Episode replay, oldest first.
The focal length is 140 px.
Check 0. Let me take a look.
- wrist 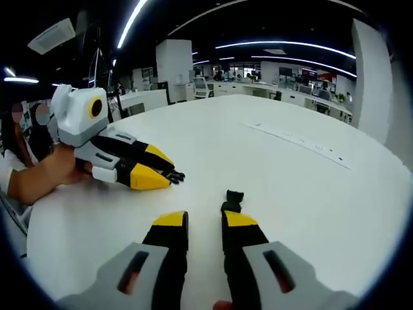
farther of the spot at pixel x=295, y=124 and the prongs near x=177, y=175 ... The spot at pixel x=295, y=124.
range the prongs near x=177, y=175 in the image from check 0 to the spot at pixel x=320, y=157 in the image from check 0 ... 26.6 cm.
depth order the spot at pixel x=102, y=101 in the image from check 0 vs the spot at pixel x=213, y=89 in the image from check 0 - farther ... The spot at pixel x=213, y=89 in the image from check 0.
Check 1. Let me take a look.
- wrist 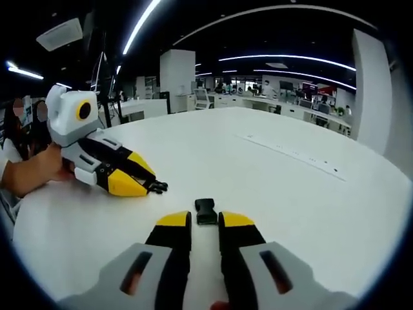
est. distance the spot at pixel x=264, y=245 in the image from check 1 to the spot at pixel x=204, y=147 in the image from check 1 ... 23.6 cm.
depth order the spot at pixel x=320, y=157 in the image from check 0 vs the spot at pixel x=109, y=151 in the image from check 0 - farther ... The spot at pixel x=320, y=157 in the image from check 0.
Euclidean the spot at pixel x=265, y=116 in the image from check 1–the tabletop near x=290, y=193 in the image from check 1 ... 59.4 cm.
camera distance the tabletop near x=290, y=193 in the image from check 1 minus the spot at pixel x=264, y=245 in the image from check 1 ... 9.2 cm.
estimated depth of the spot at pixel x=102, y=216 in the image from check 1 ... 11.3 cm.
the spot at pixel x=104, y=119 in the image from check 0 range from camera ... 16.0 cm.
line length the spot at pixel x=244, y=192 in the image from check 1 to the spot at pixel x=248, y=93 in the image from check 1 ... 361.9 cm.
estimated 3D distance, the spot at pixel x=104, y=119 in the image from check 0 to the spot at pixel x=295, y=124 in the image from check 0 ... 47.8 cm.
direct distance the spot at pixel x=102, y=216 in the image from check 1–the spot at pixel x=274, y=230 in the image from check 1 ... 18.9 cm.
